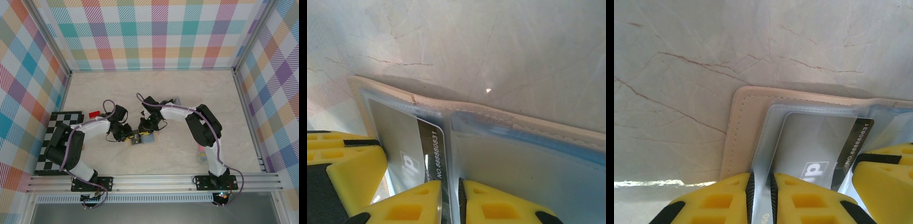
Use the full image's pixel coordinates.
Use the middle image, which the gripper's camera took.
Is point x=587, y=97 nearer to the point the photo was taken from than point x=368, y=204?
Answer: yes
the camera and the credit card at pixel x=413, y=144 more than 5.7 centimetres apart?
Answer: yes
How far is point x=395, y=122 from where the picture was taken? No need to be exact.
Answer: 10 centimetres
Okay, how far behind point x=493, y=25 does point x=389, y=72 sit? No need to be exact.
Answer: 4 centimetres
camera to point x=429, y=14 distance pls
No need to be exact.
Answer: 7 centimetres
From this vantage point, how far off is point x=498, y=157? No need to be exact.
Answer: 7 centimetres
Calculate the distance from the credit card at pixel x=413, y=144 to point x=368, y=204. No need to be exact.
Answer: 4 centimetres
